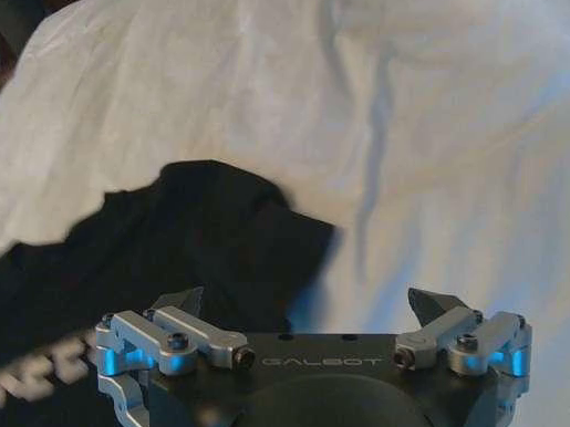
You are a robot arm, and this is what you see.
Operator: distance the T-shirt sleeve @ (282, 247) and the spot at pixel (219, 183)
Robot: around 14.4 cm
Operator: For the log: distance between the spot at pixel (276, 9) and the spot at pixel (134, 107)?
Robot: around 28.8 cm
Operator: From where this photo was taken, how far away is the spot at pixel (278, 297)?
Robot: around 36.5 cm
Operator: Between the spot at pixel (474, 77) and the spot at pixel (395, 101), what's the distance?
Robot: around 8.3 cm
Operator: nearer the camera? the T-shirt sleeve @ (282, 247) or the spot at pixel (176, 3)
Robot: the T-shirt sleeve @ (282, 247)
